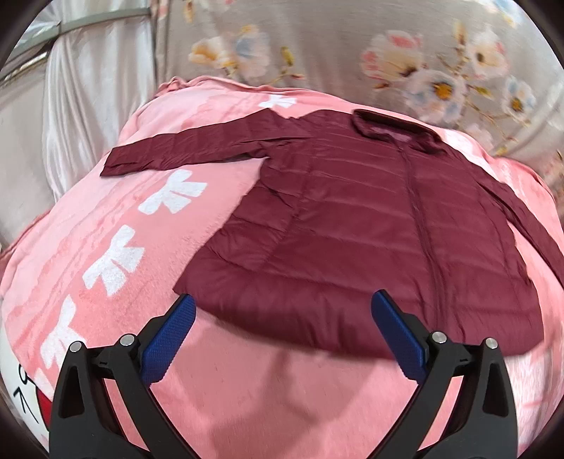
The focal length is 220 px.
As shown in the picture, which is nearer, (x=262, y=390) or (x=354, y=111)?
(x=262, y=390)

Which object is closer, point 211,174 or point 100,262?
point 100,262

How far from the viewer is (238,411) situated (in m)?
0.126

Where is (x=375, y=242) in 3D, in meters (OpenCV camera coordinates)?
(0.101, 0.014, 0.220)

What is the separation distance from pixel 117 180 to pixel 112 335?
0.340 meters

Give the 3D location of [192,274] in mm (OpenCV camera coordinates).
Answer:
(-84, 43, 188)

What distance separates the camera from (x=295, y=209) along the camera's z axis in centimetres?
26.7

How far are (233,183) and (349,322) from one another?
0.848 ft

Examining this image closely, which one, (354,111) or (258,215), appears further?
(354,111)

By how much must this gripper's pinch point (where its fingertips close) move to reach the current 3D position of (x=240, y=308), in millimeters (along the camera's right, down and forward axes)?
(-34, 31, 39)

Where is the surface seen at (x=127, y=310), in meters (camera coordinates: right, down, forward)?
(-0.167, 0.088, 0.179)

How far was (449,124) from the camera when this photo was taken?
481 mm

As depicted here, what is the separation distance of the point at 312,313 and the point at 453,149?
1.873 ft

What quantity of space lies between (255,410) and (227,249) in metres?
0.158

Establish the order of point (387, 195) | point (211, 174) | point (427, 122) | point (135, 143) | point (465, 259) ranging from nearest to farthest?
point (465, 259)
point (387, 195)
point (211, 174)
point (135, 143)
point (427, 122)

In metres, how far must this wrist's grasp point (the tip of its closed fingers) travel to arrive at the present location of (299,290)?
0.053

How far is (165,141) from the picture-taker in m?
0.416

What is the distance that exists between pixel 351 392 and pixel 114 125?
0.769 m

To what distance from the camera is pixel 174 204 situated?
0.295 m

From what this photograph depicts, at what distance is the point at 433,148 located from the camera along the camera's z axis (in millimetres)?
389

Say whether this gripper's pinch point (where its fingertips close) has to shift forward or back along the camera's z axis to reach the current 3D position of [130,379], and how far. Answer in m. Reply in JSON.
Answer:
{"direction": "back", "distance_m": 0.088}

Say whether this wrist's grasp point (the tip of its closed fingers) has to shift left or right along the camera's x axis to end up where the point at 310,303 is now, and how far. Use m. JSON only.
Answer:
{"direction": "right", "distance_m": 0.024}

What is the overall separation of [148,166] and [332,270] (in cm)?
39.6

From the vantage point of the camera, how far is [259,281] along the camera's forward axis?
0.611 ft

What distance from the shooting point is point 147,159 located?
37.8 cm

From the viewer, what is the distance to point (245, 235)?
0.234m

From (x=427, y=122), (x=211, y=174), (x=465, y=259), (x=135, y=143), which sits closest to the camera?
(x=465, y=259)
